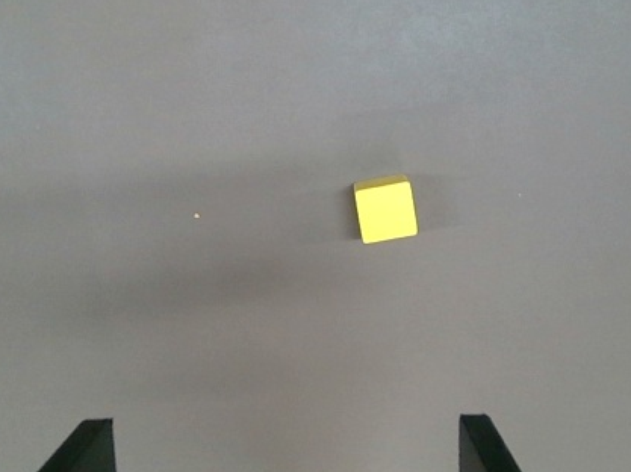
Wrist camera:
> Do we move right or left to line up with the yellow cube? Reply in plain English.
I'm going with right.
> What is the depth gap between the gripper fingertips and the yellow cube, along the approach direction only? Reply in plain English.
Roughly 14.9 in ahead of the tips.
> how much up/down does the arm need to go, in the gripper's frame, to face the yellow cube straight on
Reply in plain English.
That's 1.1 in up, gripper frame.
